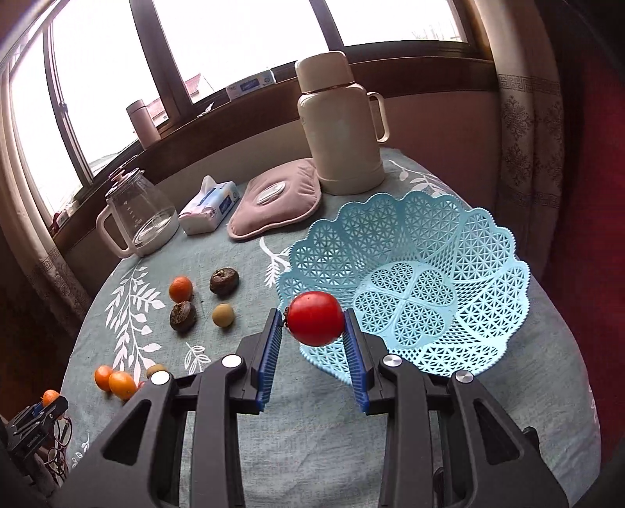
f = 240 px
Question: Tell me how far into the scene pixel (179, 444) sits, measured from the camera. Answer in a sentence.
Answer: From where the picture was taken, pixel (179, 444) is about 51 mm away.

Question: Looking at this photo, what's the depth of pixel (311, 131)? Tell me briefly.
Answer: The camera depth at pixel (311, 131) is 357 mm.

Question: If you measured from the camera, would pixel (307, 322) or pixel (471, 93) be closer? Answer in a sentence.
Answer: In this photo, of pixel (307, 322) and pixel (471, 93), the one closer to the camera is pixel (307, 322).

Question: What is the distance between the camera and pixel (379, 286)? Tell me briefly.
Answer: The image puts pixel (379, 286) at a depth of 236 mm.

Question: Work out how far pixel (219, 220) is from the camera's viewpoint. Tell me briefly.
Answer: Pixel (219, 220) appears at a camera distance of 462 mm.

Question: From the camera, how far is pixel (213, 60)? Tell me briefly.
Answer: The distance from the camera to pixel (213, 60) is 530 mm.

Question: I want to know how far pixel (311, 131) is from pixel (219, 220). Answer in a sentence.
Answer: The actual distance between pixel (311, 131) and pixel (219, 220) is close to 252 mm.

